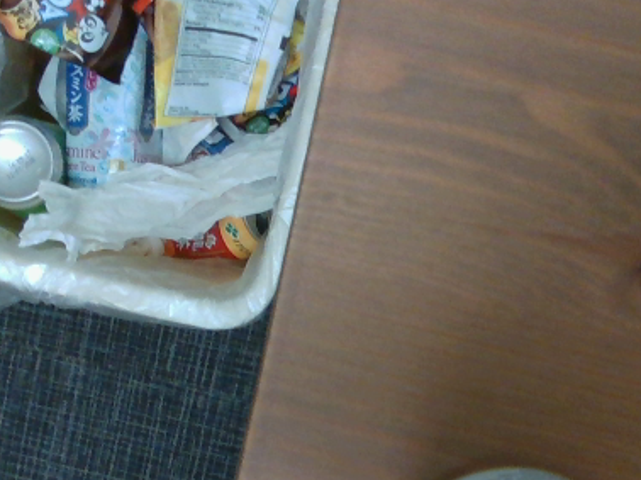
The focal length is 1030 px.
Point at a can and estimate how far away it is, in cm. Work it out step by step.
Location: (24, 151)
Opposite edges: (9, 209), (37, 120)
Apparent span = √((37 - 9)² + (209 - 120)²) = 93 px
Physical span ≈ 5.7 cm
Depth = focal length · physical span / apparent span = 1030 · 5.7 / 93 = 63.1 cm
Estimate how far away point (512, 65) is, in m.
0.218
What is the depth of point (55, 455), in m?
1.009
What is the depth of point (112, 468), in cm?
100.9
